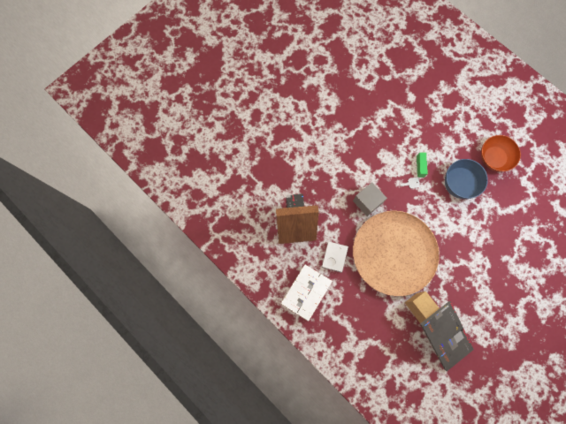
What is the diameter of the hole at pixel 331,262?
Approximately 0.023 m.

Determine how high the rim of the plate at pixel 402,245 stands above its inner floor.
Approximately 0.020 m.

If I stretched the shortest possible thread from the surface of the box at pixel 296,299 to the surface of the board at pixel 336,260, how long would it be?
Approximately 0.019 m.

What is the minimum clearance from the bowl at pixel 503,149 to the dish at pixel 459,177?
Approximately 0.018 m.

